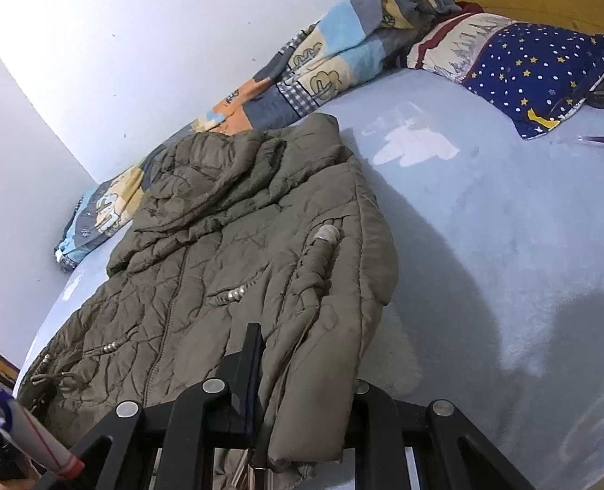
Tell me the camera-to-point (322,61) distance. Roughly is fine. 25 inches
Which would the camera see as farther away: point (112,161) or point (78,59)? point (112,161)
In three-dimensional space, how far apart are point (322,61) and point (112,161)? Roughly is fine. 45 inches
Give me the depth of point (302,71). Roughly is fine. 26 inches
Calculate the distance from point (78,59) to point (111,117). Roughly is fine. 15 inches
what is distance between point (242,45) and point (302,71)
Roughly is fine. 20 inches
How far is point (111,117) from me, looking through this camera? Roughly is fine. 41 inches
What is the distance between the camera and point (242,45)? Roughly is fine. 37 inches
